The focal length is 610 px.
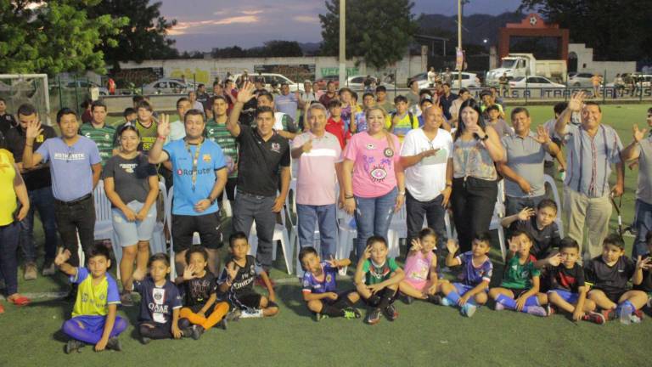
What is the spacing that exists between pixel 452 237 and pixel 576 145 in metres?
1.72

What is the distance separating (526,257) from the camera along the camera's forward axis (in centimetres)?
523

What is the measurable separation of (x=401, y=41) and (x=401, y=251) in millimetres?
42632

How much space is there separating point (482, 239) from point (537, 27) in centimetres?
4642

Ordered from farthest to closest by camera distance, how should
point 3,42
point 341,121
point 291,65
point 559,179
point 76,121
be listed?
1. point 291,65
2. point 3,42
3. point 559,179
4. point 341,121
5. point 76,121

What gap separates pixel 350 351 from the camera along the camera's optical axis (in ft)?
14.4

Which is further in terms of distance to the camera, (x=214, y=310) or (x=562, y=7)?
(x=562, y=7)

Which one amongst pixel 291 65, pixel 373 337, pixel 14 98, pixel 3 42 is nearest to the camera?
pixel 373 337

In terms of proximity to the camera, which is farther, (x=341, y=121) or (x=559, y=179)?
(x=559, y=179)

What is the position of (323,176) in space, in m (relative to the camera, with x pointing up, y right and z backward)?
(0.07, -0.02, -5.62)

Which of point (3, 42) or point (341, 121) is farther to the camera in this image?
point (3, 42)

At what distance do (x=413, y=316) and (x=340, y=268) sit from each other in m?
0.82

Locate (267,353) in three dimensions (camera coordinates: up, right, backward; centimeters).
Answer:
(-122, -42, -437)

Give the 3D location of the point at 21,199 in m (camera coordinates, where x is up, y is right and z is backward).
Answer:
(-0.14, -2.65, -5.29)

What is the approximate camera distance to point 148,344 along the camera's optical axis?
15.0 feet

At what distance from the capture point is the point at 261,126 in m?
5.38

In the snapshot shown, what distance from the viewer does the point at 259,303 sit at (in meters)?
5.02

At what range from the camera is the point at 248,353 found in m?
4.38

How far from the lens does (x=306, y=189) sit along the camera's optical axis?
562 centimetres

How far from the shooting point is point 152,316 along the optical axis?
15.4 ft

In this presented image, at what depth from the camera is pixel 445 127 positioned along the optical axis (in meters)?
8.20

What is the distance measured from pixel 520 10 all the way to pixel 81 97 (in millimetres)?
48966

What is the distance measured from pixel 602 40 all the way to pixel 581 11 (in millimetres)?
3325
